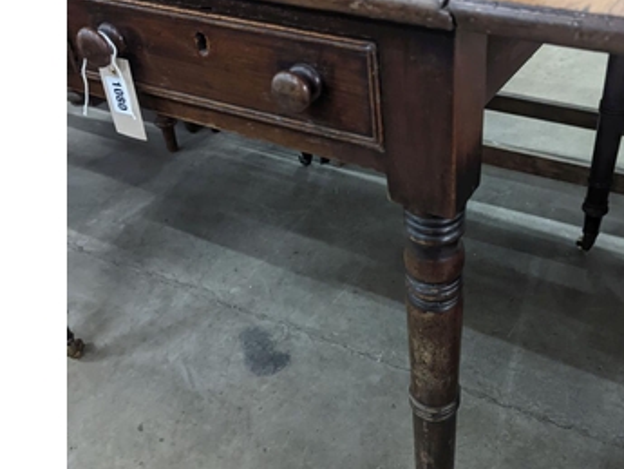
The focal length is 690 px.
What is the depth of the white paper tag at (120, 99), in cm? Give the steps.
Endpoints: (116, 57), (137, 139)
Physical size ≈ 9.5 cm
Size in pixels = √((137 - 116)² + (139 - 57)²) = 85 px
Distance = focal length · physical size / size in pixels = 690 · 9.5 / 85 = 77.1 cm
